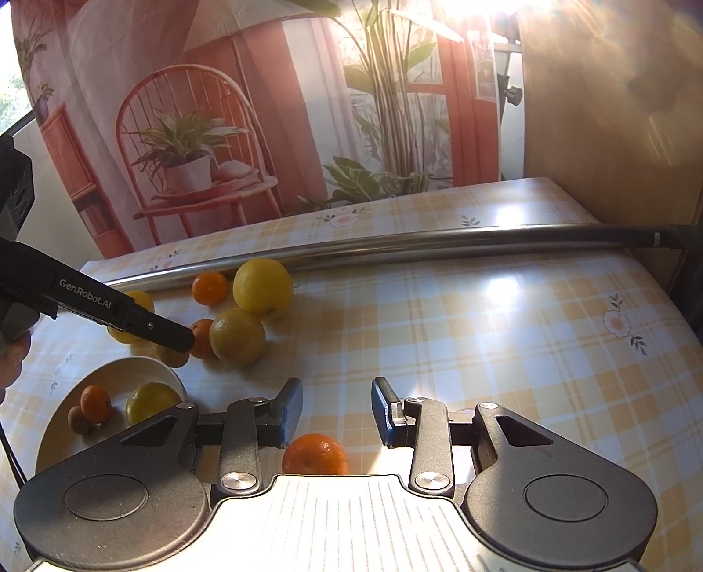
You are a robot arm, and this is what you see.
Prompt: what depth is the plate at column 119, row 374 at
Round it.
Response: 10 in.

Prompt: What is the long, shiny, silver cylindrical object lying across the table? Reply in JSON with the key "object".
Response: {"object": "metal pole"}

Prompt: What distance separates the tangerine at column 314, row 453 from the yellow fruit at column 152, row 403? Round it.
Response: 5 in.

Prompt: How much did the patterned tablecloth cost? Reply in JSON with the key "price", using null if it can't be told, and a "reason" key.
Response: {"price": null, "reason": "The photo can't show what the tablecloth cost."}

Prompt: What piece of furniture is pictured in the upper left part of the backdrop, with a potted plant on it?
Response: A red chair

